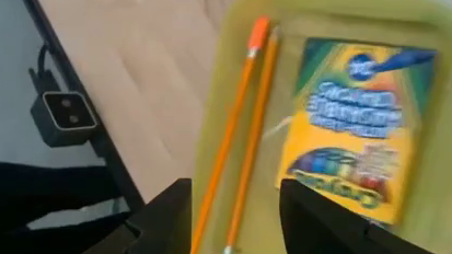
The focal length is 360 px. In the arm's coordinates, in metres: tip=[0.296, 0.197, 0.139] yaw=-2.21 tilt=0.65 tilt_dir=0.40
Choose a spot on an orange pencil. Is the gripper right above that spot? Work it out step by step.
Orange pencil: at (273, 42)
Going straight down, the gripper lands at: (336, 155)
Error right in the picture ≈ -0.049 m
Error up in the picture ≈ 0.076 m
Picture right, in the arm's axes = (cos(yaw), sin(yaw)) = (cos(-2.21), sin(-2.21)) = (-0.597, -0.803)
Picture up, in the arm's axes = (-sin(yaw), cos(yaw)) = (0.803, -0.597)
Move = error right * picture right + error up * picture up = -0.049 * (-0.597, -0.803) + 0.076 * (0.803, -0.597) = (0.090, -0.006) m
New position = tip + move = (0.296, 0.197) + (0.090, -0.006) = (0.386, 0.191) m
Distance to move = sqrt(0.090^2 + (-0.006)^2) = 0.090 m
Lined up (within 0.02 m)? 0.090 >= 0.02, so no
